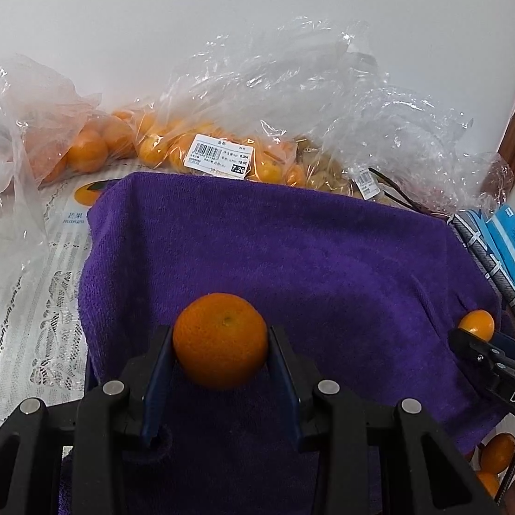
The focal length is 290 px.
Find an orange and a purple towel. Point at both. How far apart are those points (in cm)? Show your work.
Orange: pixel (220, 337), depth ~ 10.1 cm
Purple towel: pixel (367, 287), depth ~ 19.4 cm
Difference across the image ~ 11.2 cm
Depth difference = 19.4 - 10.1 = 9.3 cm
Total distance = sqrt(difference across the image**2 + depth difference**2) = sqrt(11.2**2 + 9.3**2) = 14.6 cm
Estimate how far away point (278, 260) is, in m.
0.20
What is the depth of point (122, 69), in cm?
25.6
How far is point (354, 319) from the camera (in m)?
0.17
